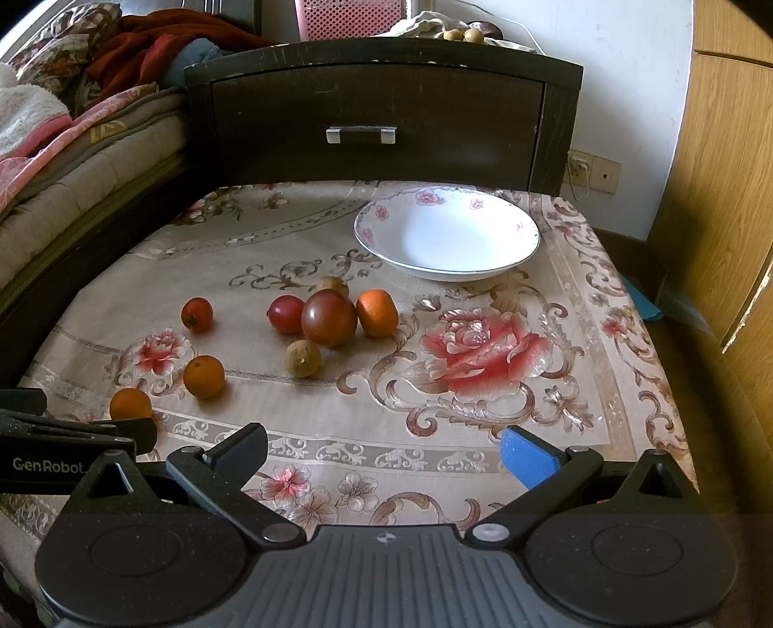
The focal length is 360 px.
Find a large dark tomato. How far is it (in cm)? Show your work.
Location: (328, 319)
Edge pixels: (324, 346), (335, 290)
Apparent size = √((335 - 324)² + (346 - 290)²) = 57 px
Actual size ≈ 4.2 cm
Distance = focal length × actual size / apparent size = 360 × 4.2 / 57 = 26.5 cm
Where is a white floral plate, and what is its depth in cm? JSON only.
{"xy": [433, 232], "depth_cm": 37.8}
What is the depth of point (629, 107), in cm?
58.6
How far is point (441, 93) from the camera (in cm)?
36.7
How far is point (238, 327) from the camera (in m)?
0.288
